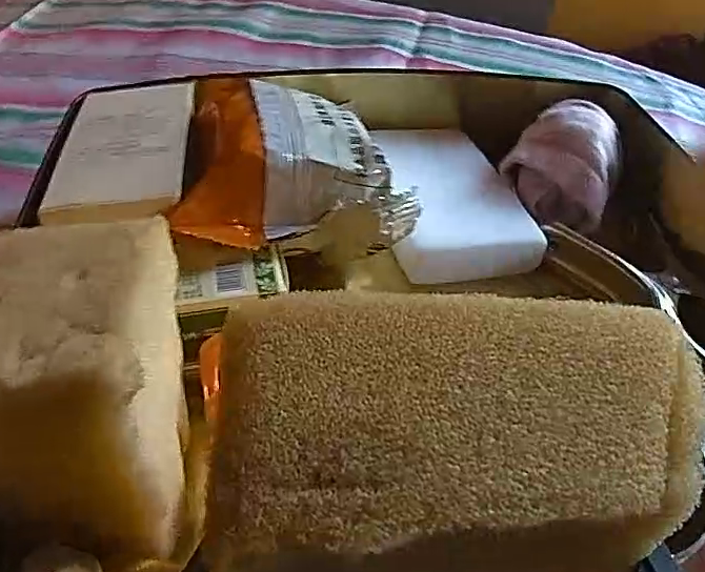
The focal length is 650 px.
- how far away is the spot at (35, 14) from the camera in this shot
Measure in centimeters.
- 46.3 centimeters from the camera.
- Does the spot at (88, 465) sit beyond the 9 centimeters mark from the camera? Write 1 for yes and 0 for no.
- 1
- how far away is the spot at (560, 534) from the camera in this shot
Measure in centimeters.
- Around 7.7 centimeters.
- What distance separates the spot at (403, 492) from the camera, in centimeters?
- Its depth is about 8.0 centimeters.
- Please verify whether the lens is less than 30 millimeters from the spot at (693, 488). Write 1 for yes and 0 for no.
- 0
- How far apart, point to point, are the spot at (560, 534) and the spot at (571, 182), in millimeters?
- About 219 millimeters, straight-line.
